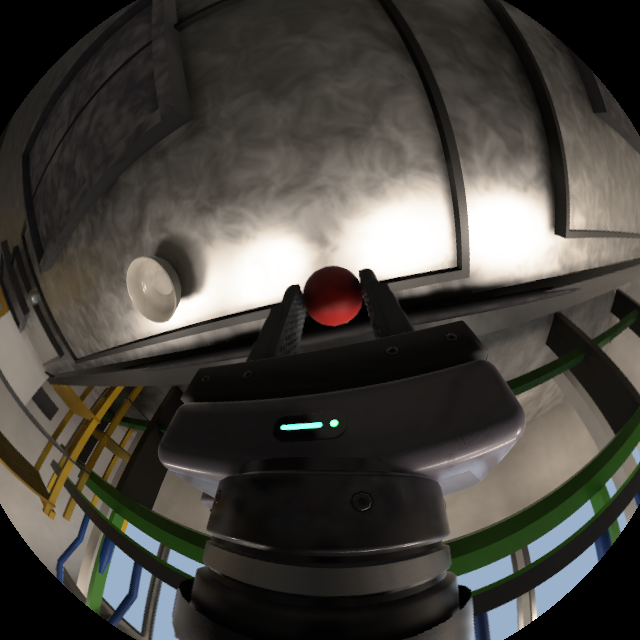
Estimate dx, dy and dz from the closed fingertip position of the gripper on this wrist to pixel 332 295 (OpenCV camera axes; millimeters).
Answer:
(-1, 8, -25)

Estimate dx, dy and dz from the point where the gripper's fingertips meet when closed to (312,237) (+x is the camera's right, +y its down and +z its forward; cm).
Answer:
(-2.0, -9.0, 11.3)

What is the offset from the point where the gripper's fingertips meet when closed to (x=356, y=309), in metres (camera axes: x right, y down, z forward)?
(0.019, 0.017, -0.013)

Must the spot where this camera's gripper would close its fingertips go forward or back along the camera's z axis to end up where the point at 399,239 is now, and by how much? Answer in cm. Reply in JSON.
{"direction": "forward", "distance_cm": 10.7}

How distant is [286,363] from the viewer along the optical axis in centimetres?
7.6

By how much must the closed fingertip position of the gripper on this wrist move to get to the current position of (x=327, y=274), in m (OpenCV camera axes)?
(-0.004, -0.009, -0.021)

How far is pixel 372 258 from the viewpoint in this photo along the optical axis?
0.308 metres

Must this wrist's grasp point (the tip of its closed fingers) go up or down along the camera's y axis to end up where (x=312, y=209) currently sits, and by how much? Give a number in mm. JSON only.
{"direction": "up", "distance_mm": 125}

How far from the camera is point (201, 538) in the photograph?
602 mm

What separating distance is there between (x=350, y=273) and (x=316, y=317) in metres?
0.043

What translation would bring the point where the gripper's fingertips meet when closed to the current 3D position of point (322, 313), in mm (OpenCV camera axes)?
(-8, 20, -18)

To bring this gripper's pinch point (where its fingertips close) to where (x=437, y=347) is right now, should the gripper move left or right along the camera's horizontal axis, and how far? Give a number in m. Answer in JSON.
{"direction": "right", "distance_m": 0.027}

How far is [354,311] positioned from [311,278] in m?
0.042

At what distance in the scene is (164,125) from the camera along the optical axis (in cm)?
17.2

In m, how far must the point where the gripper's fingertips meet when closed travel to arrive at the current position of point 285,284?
0.167

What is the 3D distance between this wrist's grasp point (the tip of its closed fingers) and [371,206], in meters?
0.166

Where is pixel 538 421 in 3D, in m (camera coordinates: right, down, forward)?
(3.503, 1.627, 2.049)

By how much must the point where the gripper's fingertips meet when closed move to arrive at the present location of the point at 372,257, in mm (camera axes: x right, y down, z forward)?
(66, -65, 124)

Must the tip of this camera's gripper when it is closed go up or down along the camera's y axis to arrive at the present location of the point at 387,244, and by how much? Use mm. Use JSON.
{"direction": "up", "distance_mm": 83}

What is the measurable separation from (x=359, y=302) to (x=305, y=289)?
0.141ft
